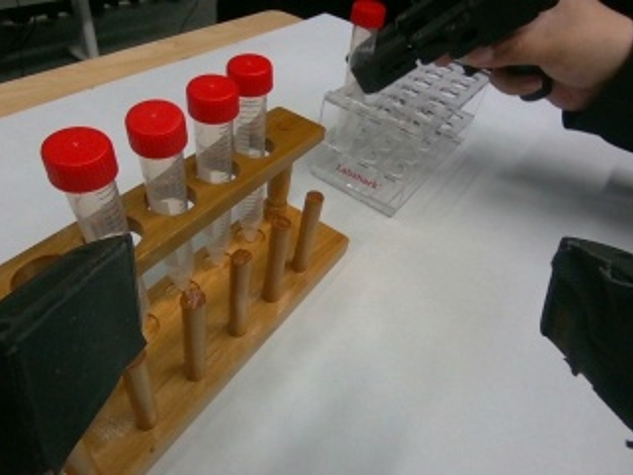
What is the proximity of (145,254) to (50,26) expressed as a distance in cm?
226.6

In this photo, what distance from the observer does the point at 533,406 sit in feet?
0.78

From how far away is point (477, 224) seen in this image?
34.8 centimetres

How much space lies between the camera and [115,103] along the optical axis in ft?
1.29

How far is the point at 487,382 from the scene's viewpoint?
245mm

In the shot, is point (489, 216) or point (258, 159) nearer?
point (258, 159)

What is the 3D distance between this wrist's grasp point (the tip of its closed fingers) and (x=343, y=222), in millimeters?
214

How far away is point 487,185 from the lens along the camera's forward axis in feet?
1.28

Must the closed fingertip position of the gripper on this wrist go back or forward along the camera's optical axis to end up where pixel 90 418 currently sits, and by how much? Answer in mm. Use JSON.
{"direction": "back", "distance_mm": 43}

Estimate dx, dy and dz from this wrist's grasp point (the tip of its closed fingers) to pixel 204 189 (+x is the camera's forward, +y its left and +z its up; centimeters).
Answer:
(8.2, 5.7, 3.0)

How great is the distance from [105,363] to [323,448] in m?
0.16

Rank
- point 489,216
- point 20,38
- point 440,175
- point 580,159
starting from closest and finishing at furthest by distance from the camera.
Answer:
point 489,216 → point 440,175 → point 580,159 → point 20,38

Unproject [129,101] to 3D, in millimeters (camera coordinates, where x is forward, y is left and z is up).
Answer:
(400, 177, 128)

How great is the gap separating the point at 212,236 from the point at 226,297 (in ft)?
0.12

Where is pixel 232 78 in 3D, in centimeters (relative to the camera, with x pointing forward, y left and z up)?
(18.8, 3.7, 7.0)

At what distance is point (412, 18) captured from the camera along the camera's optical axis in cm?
30.2

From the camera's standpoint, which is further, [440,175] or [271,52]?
[271,52]

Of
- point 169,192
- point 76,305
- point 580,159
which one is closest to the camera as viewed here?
point 76,305

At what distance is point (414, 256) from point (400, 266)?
0.054 ft

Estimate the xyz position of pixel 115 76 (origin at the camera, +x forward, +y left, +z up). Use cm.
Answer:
(47.3, 22.6, 18.1)

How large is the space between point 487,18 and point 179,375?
0.856 ft

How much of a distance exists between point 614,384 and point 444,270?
0.761ft

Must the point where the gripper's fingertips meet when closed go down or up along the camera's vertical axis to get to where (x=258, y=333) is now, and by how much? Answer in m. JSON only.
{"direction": "down", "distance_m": 0.043}

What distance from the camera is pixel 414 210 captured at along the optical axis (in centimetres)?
35.0

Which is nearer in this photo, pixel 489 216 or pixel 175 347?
pixel 175 347

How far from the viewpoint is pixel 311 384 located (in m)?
0.23

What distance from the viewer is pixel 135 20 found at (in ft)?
6.90
